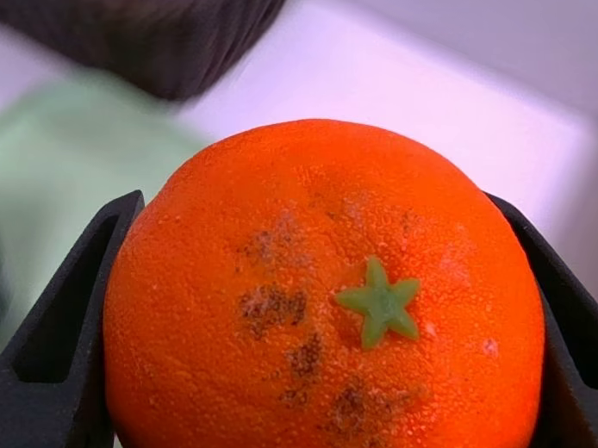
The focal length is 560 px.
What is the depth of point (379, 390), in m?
0.07
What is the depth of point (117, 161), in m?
0.30
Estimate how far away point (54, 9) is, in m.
0.25
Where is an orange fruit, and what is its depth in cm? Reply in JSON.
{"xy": [322, 382], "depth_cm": 6.6}
